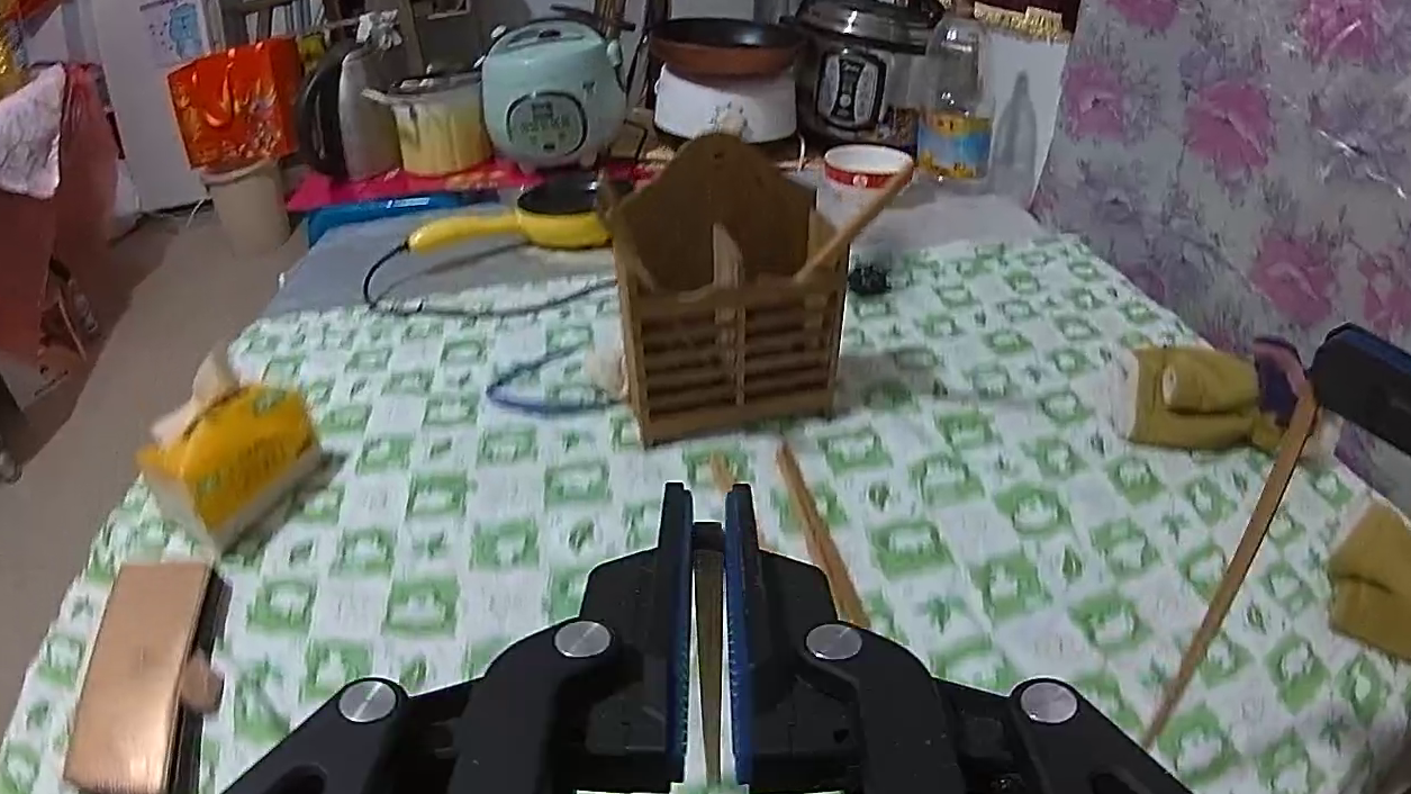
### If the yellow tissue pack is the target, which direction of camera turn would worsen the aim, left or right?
right

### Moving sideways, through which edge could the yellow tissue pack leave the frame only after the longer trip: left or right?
right

